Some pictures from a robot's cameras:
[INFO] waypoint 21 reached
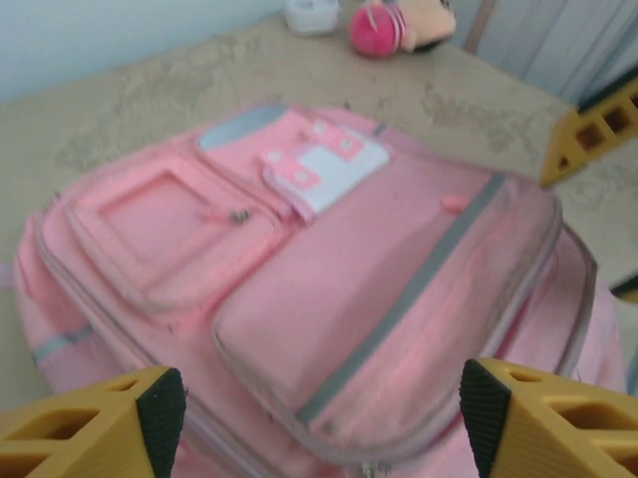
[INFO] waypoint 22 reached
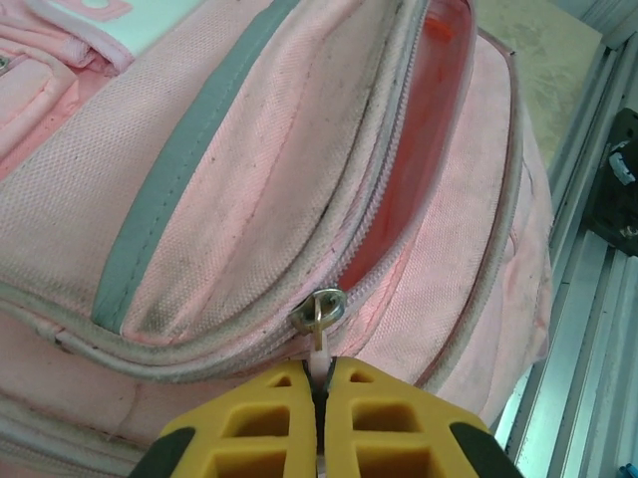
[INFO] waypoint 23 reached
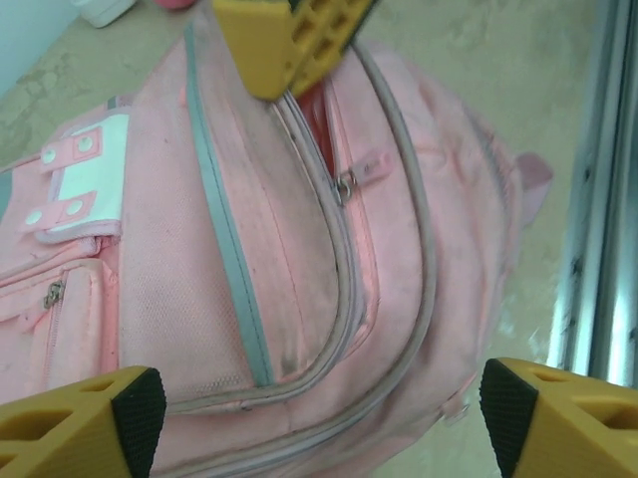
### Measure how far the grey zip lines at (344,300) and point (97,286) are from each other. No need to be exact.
Best guess: 152mm.

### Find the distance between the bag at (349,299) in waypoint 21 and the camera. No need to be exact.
That's 229mm.

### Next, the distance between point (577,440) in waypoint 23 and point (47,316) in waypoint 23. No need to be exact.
Around 257mm, point to point.

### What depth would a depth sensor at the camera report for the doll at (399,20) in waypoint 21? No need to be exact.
Depth: 603mm.

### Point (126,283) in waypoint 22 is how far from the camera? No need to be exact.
Looks like 95mm.

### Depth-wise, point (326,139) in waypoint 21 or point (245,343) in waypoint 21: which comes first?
Closer: point (245,343) in waypoint 21

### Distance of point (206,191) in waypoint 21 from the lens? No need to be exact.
Approximately 322mm.

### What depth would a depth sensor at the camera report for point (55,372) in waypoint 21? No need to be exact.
Depth: 250mm.

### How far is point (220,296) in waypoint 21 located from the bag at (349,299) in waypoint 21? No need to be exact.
About 84mm.

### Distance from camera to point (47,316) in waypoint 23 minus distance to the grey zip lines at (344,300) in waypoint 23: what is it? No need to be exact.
Approximately 77mm.

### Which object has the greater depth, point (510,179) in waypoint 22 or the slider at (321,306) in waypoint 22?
Point (510,179) in waypoint 22 lies farther out.

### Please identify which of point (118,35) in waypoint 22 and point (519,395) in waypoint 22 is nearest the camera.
Going with point (118,35) in waypoint 22.

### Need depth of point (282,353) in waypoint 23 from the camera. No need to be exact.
Close to 151mm.

